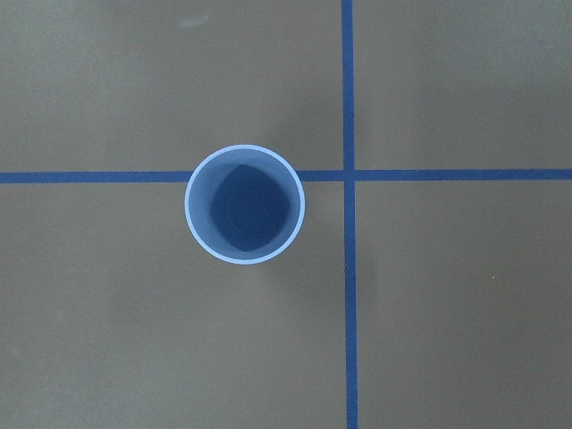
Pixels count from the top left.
Input: i need the depth for the surface at (189,47)
Output: 37.7 centimeters
Input: I want to know how far the surface at (272,53) is from the camera.
Output: 37.7 centimeters
Input: Estimate the camera's range to the blue cup @ (245,204).
Output: 37.2 centimeters
Input: Does the gap between the lens and the surface at (354,205) exceed 70 centimeters?
Output: Nope
Input: Estimate the real-world distance between the surface at (462,113) and the blue cup @ (245,204).
Output: 21.4 centimeters
Input: distance from camera to the surface at (462,113)?
Output: 37.9 centimeters
Input: Any idea how far the surface at (189,47) is from the surface at (247,43)?
Output: 5.3 centimeters
Input: Range to the surface at (449,126)?
Output: 37.9 centimeters
